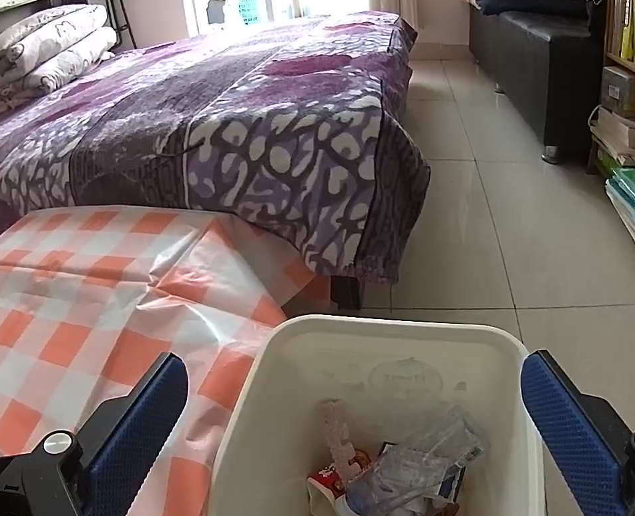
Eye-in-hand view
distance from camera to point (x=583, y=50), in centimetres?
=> I'd say 80.0 centimetres.
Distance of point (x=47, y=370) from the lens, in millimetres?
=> I'd estimate 350 millimetres.
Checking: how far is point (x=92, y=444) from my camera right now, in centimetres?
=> About 7.3 centimetres from the camera.
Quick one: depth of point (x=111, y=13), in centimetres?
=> Roughly 225.5 centimetres.
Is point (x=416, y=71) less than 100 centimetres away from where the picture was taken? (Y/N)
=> N
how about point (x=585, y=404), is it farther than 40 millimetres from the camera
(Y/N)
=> Y
